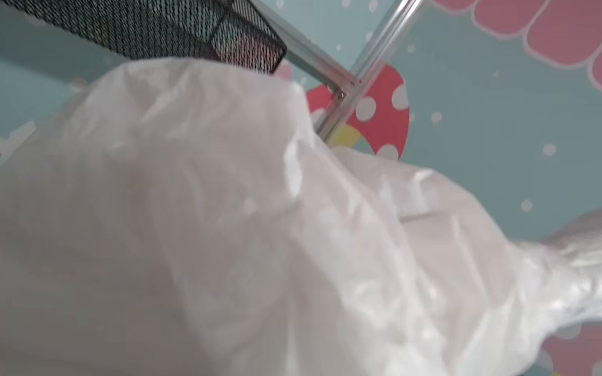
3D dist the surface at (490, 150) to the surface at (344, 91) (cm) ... 29.5
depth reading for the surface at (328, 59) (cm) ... 64.5
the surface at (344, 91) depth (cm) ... 71.1
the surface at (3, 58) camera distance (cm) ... 42.2
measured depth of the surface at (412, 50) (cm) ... 67.2
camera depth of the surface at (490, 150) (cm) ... 54.9
